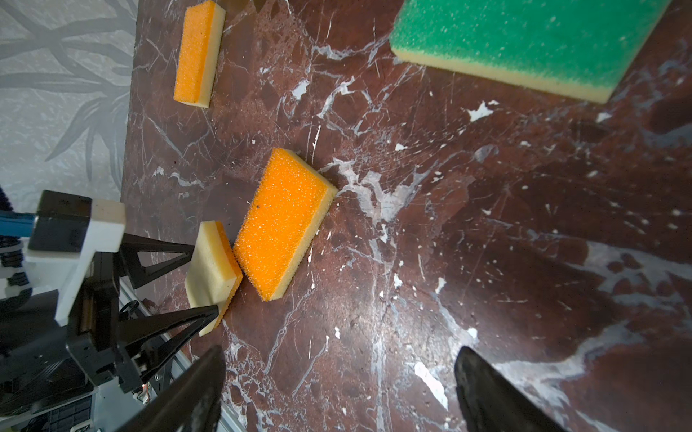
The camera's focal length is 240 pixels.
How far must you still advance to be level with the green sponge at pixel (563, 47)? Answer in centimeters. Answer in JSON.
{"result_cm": 6.7}

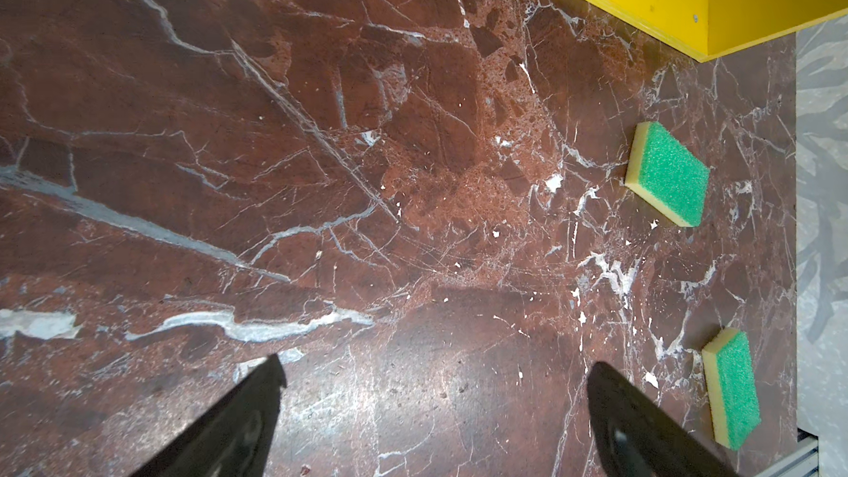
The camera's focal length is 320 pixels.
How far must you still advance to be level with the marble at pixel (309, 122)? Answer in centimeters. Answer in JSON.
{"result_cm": 13.7}

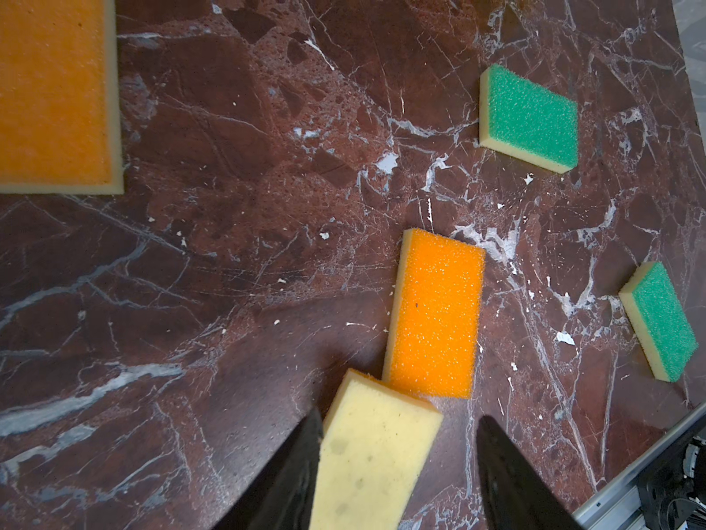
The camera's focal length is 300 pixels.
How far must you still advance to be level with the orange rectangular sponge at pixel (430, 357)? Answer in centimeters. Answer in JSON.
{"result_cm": 10.6}

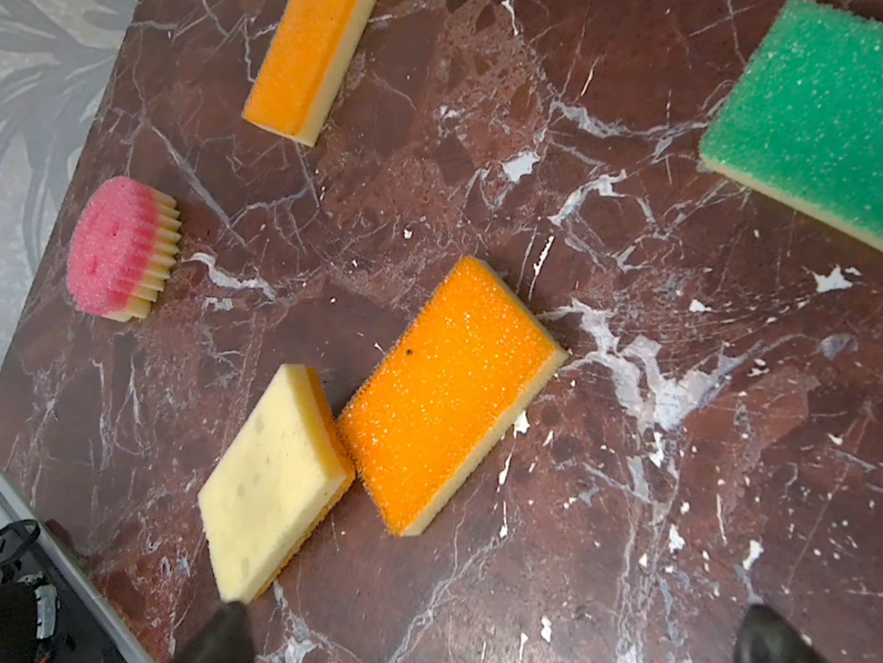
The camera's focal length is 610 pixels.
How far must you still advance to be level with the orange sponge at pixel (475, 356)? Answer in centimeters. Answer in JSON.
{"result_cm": 18.1}

